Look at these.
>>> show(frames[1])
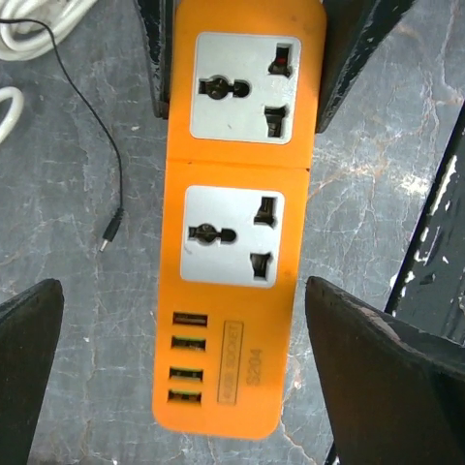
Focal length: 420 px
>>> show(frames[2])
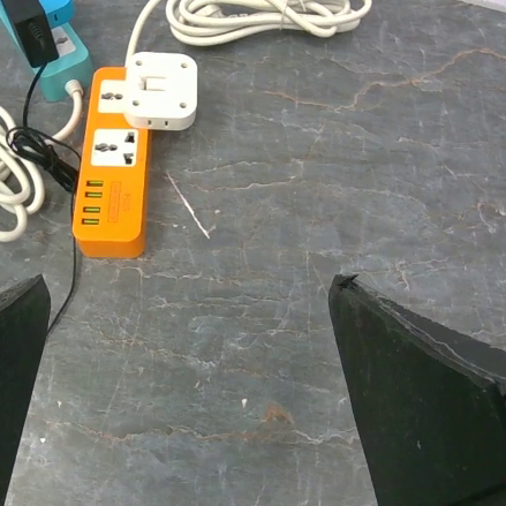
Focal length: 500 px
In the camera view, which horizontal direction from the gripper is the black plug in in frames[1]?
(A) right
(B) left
(B)
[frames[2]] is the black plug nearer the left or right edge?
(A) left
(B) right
(A)
